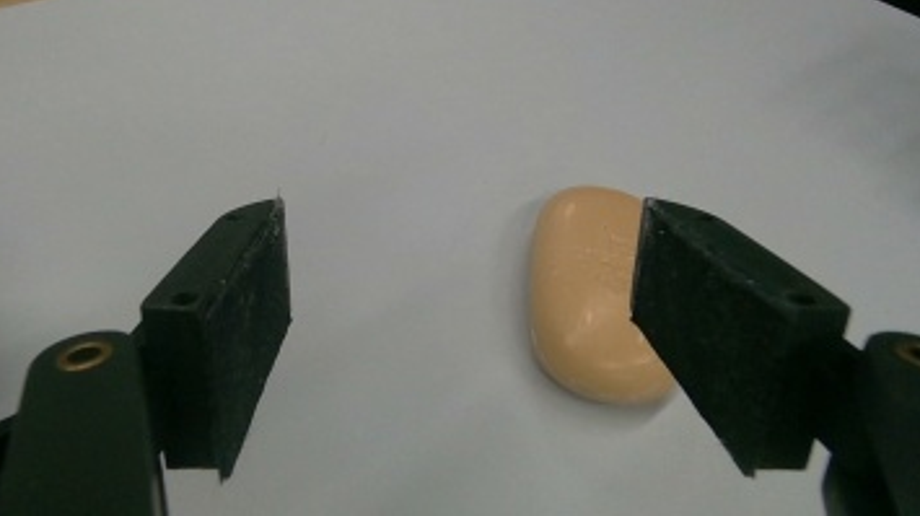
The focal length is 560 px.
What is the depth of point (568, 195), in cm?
22.8
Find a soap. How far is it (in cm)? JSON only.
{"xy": [589, 294], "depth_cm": 19.5}
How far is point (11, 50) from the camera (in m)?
0.303
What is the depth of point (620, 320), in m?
0.190
